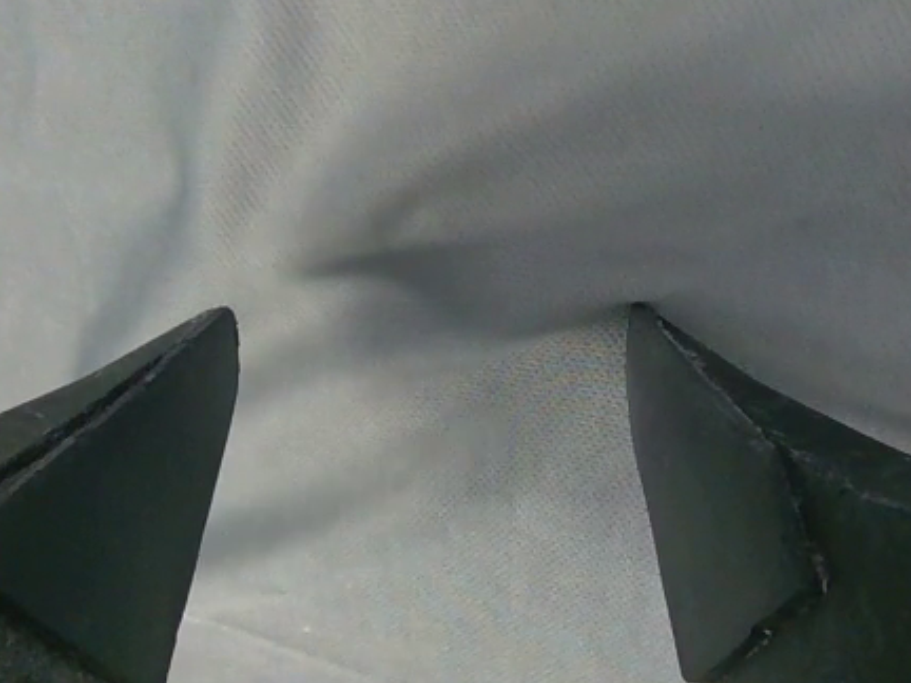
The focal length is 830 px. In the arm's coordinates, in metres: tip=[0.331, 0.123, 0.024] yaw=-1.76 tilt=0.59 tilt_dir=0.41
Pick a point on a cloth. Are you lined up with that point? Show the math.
Cloth: pixel (424, 49)
Spot straight below the gripper: (455, 300)
Error right in the image ≈ -0.005 m
Error up in the image ≈ 0.048 m
Image right, in the arm's axes = (cos(yaw), sin(yaw)) = (cos(-1.76), sin(-1.76)) = (-0.188, -0.982)
Image up, in the arm's axes = (-sin(yaw), cos(yaw)) = (0.982, -0.188)
Move = error right * image right + error up * image up = -0.005 * (-0.188, -0.982) + 0.048 * (0.982, -0.188) = (0.048, -0.004) m
Goal = tip + move = (0.331, 0.123) + (0.048, -0.004) = (0.379, 0.119) m
Distance to move = sqrt(0.048^2 + (-0.004)^2) = 0.048 m
Lined up (within 0.02 m)? 0.048 >= 0.02, so no
